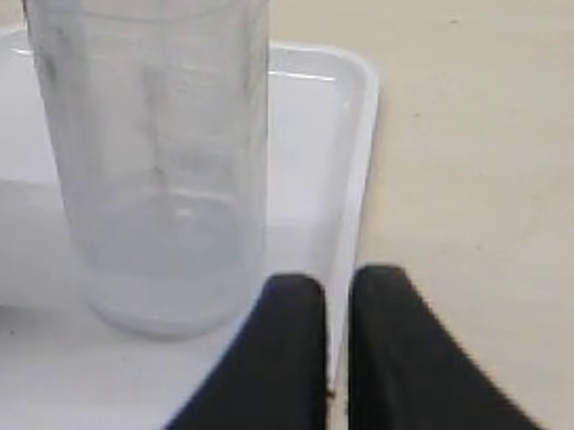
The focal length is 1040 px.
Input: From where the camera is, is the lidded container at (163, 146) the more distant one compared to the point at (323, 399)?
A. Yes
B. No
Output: A
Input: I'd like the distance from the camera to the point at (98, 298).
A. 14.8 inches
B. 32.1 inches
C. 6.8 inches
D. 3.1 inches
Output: A
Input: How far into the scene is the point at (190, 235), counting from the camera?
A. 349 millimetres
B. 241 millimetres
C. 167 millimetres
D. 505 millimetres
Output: A
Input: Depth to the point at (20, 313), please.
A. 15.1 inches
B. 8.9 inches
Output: A
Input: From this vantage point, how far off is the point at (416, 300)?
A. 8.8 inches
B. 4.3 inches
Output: B
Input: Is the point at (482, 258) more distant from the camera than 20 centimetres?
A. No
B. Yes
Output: B
